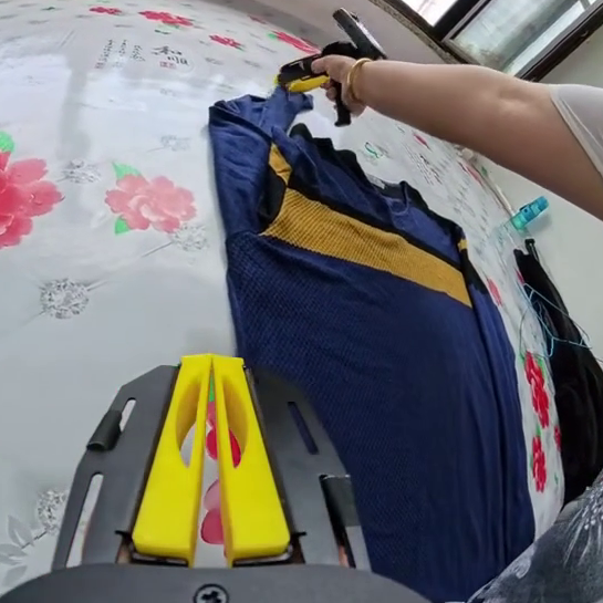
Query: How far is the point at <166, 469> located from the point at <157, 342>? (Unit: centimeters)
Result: 15.9 centimeters
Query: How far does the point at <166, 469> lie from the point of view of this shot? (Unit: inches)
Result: 2.5 inches
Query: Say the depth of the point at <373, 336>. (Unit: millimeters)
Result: 339 millimeters
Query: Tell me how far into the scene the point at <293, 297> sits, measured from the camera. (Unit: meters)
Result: 0.295 meters
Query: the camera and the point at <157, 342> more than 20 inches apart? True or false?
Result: False
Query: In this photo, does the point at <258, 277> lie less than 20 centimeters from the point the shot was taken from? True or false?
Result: False
